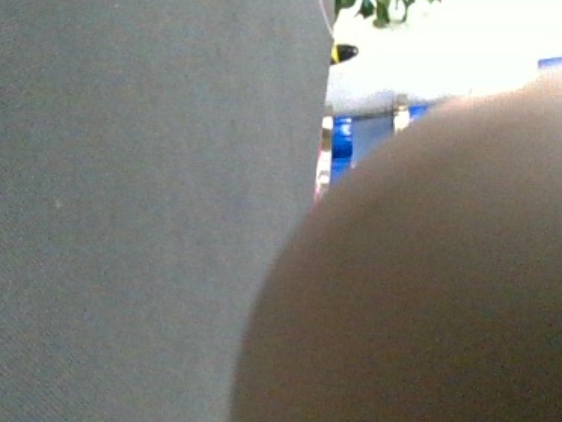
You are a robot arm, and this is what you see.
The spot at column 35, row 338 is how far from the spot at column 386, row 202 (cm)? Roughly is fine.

22 centimetres

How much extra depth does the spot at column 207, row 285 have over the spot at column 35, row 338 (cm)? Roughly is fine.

22 centimetres

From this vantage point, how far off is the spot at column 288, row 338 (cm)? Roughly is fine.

8 centimetres

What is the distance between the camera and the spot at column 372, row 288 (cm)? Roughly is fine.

7 centimetres

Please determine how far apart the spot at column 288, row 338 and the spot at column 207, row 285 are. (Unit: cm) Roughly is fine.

41 centimetres

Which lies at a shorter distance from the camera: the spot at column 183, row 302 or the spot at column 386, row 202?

the spot at column 386, row 202

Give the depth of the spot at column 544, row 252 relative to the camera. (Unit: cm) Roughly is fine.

6 centimetres

